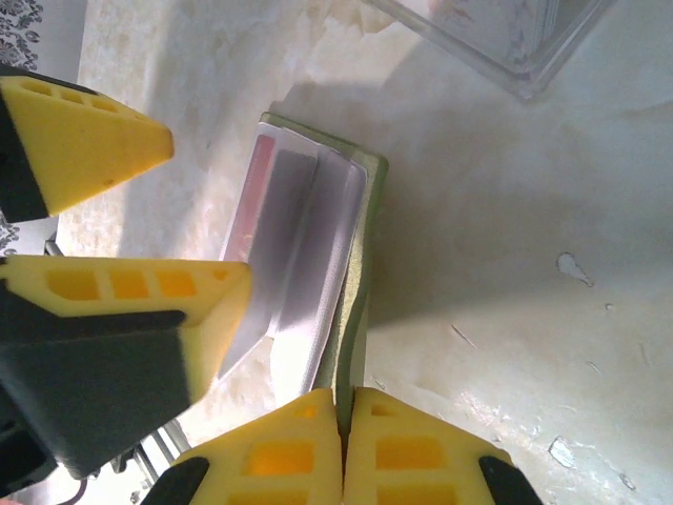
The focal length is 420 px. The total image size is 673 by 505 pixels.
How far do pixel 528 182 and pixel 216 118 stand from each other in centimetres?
20.9

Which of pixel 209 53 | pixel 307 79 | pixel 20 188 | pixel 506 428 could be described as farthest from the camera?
pixel 209 53

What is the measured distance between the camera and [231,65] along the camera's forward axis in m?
0.26

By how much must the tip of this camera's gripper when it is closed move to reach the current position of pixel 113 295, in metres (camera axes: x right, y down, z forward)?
(-0.052, -0.027, 0.002)

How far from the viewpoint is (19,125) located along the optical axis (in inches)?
6.17

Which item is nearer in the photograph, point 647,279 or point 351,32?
point 647,279

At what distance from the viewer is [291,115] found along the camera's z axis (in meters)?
0.21

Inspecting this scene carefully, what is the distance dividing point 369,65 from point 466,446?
0.16 metres

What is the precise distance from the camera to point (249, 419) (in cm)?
23.1

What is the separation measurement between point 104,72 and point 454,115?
445 mm

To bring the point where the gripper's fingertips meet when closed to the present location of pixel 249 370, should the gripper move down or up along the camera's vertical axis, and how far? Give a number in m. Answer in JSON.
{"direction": "down", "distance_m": 0.029}

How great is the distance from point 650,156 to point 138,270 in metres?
0.14

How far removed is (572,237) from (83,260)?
0.13 meters

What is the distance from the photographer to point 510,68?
0.13 m

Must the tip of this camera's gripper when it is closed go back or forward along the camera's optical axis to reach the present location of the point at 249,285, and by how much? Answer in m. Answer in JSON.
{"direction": "forward", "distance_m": 0.038}

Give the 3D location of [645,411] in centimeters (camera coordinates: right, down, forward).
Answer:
(8.1, 4.1, 10.7)

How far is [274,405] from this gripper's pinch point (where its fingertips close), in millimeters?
133

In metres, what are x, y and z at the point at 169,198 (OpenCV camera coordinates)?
(-0.128, -0.045, 0.315)

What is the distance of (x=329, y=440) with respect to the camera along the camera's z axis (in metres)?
0.07

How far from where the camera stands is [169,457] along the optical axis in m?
0.30

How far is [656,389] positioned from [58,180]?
22.4 cm

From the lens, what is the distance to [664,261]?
0.11 m

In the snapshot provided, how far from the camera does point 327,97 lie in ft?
0.65

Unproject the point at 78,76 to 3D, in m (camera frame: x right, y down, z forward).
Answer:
(-0.331, -0.231, 0.524)

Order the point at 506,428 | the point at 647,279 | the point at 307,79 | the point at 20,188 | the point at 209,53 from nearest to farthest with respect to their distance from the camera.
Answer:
the point at 647,279
the point at 506,428
the point at 20,188
the point at 307,79
the point at 209,53

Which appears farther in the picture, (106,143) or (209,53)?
(209,53)

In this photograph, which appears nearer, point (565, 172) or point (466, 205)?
point (565, 172)
